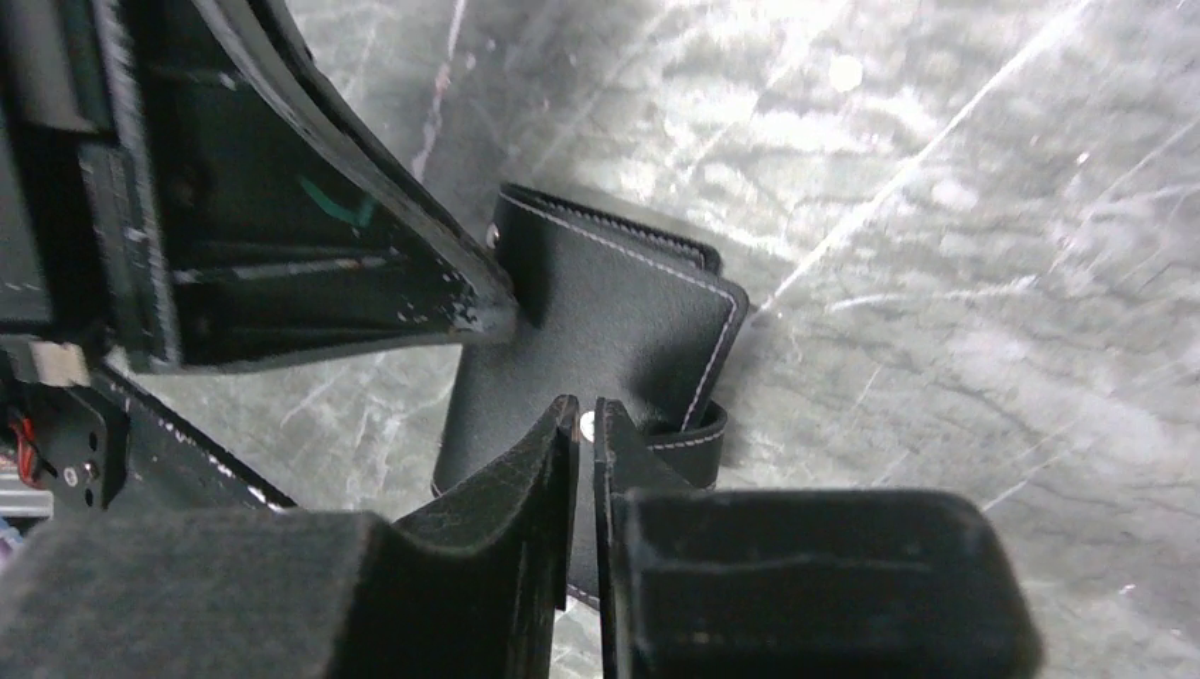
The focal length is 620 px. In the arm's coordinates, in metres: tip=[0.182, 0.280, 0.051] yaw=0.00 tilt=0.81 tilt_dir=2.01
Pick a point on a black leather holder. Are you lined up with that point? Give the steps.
Black leather holder: at (631, 318)
Where the gripper would land if lowered straight down: (649, 378)
Offset right in the image ~ 0.002 m
Offset up in the image ~ 0.021 m
Image right, in the arm's axes = (cos(yaw), sin(yaw)) = (cos(0.00), sin(0.00)) = (1.000, 0.000)
Image up, in the arm's axes = (-sin(yaw), cos(yaw)) = (0.000, 1.000)
Move = offset right * image right + offset up * image up = 0.002 * (1.000, 0.000) + 0.021 * (0.000, 1.000) = (0.002, 0.021) m
Goal = tip + move = (0.182, 0.280) + (0.002, 0.021) = (0.184, 0.301) m
Distance to move = sqrt(0.002**2 + 0.021**2) = 0.021 m
Lined up (within 0.02 m)? 0.021 >= 0.02, so no
